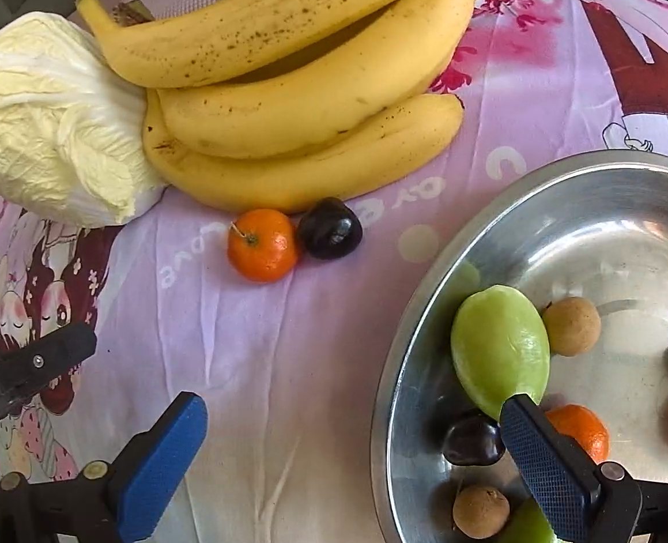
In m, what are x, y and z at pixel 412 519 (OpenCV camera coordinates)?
(0.031, 0.100, 0.115)

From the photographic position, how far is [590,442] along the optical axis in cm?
9.3

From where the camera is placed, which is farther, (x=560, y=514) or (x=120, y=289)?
(x=120, y=289)

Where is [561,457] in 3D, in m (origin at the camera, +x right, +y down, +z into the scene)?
(0.055, 0.045, 0.064)

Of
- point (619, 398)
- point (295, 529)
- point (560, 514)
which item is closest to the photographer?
point (560, 514)

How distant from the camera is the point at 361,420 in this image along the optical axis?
0.497 ft

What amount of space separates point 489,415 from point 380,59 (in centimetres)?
14.6

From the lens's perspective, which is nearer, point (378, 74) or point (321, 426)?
point (378, 74)

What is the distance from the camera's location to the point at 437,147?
0.528 feet

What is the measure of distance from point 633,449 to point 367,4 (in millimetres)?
227

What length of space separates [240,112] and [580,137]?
0.167 m

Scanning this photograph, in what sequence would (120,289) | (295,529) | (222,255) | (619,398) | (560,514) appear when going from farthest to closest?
(120,289)
(222,255)
(295,529)
(619,398)
(560,514)

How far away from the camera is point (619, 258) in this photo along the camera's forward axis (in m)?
0.125

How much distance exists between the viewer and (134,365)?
0.202m

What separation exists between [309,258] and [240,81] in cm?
9.4

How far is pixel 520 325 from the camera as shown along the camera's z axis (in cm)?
11.0

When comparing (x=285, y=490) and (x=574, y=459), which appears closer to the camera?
(x=574, y=459)

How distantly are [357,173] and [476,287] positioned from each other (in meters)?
0.076

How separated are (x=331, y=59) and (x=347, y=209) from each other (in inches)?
2.68

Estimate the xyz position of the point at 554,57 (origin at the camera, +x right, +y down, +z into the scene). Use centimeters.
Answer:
(13.0, -13.2, 15.4)

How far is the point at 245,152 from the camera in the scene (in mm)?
147

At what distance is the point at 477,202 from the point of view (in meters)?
0.153

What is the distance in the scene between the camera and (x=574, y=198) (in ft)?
0.392
